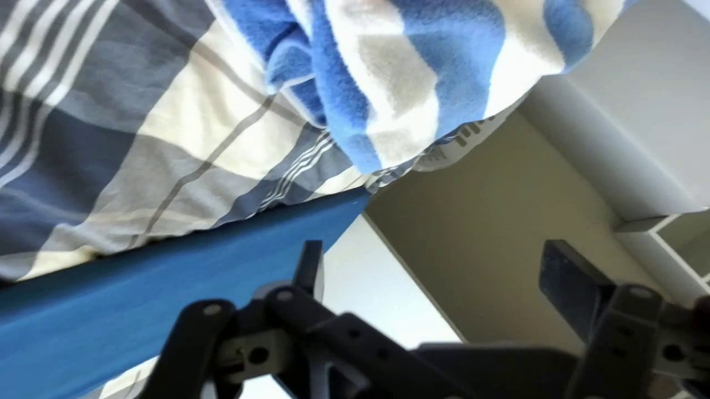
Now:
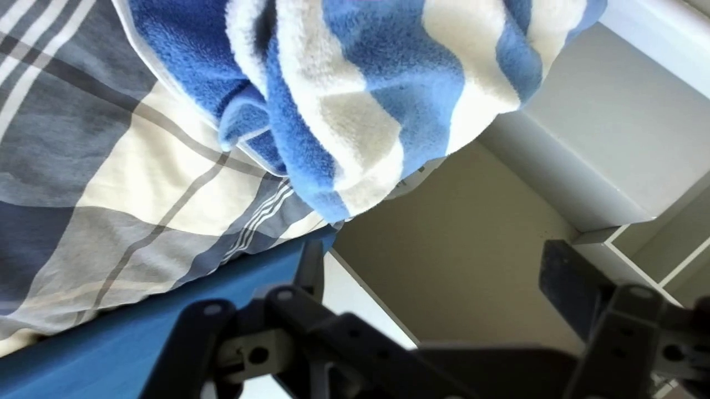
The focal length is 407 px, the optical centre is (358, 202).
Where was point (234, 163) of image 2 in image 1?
[277, 108]
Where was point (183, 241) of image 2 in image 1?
[227, 180]
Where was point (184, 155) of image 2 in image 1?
[233, 95]
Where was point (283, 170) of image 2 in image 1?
[323, 121]
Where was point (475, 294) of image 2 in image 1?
[505, 275]
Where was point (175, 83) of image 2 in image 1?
[230, 21]
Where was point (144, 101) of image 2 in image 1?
[202, 39]
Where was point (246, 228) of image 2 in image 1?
[284, 178]
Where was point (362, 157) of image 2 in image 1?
[395, 100]
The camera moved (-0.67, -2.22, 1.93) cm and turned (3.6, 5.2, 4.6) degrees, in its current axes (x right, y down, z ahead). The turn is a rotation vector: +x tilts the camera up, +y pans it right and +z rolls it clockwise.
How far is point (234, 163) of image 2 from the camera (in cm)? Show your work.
In image 1: (277, 108)
Lens distortion: small
With the camera's turn undone = (277, 108) rotated by (-3.6, -5.2, -4.6) degrees = (233, 141)
Shift in y = 141 - 163 = -22 px
Pixels from centre = 141 - 202 = -61 px
Depth = (focal length * move down - pixels from centre * move ahead) / shift = (407 * (-2.22) - (-61) * 1.93) / (-22) = (-903.54 - (-117.73)) / (-22) = -785.81 / (-22) = 35.7 cm
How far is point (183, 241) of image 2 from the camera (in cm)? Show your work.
In image 1: (227, 180)
Lens distortion: small
With the camera's turn undone = (227, 180) rotated by (-3.6, -5.2, -4.6) degrees = (185, 218)
Shift in y = 218 - 241 = -23 px
Pixels from centre = 218 - 202 = 16 px
Depth = (focal length * move down - pixels from centre * move ahead) / shift = (407 * (-2.22) - 16 * 1.93) / (-23) = (-903.54 - 30.88) / (-23) = -934.42 / (-23) = 40.6 cm
